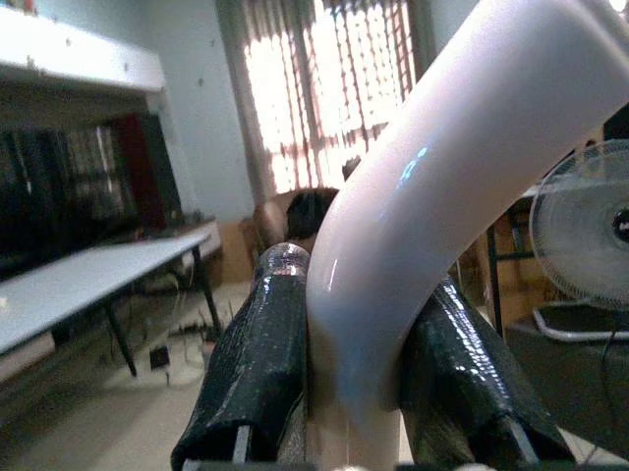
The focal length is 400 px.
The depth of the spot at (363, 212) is 6.5 cm.
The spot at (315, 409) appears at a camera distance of 7.5 cm.
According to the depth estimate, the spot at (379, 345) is 6.8 cm from the camera.
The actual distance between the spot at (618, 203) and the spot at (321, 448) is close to 111.5 cm.
